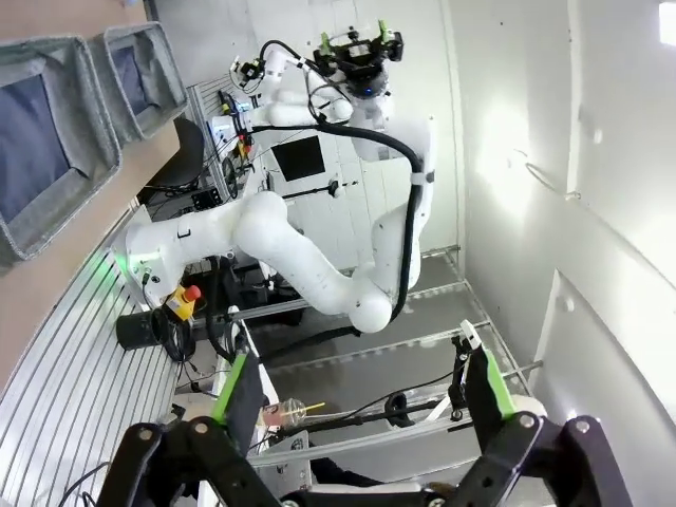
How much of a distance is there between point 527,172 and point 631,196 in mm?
989

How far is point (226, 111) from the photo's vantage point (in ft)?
6.626

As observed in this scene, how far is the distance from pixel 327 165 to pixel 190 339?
2.720 m

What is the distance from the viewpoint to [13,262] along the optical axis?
270 mm

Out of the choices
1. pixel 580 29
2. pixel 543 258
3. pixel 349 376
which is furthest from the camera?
pixel 349 376

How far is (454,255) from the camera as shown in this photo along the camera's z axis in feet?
13.234

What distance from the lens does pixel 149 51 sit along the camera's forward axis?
68.2cm

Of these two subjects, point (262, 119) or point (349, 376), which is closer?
point (262, 119)

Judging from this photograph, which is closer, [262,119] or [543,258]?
[262,119]

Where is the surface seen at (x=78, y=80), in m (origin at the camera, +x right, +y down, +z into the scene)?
(-0.375, -0.256, 0.414)

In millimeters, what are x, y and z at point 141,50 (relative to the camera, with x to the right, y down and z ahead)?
(-441, -463, 678)

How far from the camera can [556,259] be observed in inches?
89.01

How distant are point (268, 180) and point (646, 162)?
2445 millimetres

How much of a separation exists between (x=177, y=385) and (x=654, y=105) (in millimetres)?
2050

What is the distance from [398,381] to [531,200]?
176.0 centimetres

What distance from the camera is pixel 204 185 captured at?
1.899m

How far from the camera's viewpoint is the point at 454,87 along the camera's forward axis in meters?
3.121

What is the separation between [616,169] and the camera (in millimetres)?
1509

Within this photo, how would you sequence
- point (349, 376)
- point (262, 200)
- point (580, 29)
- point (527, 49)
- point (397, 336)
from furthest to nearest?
1. point (397, 336)
2. point (349, 376)
3. point (527, 49)
4. point (580, 29)
5. point (262, 200)

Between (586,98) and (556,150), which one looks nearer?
(586,98)

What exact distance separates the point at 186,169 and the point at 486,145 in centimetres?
240.5

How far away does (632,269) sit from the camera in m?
1.530

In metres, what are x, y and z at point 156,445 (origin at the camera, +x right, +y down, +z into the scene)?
(-0.049, 0.049, 0.085)
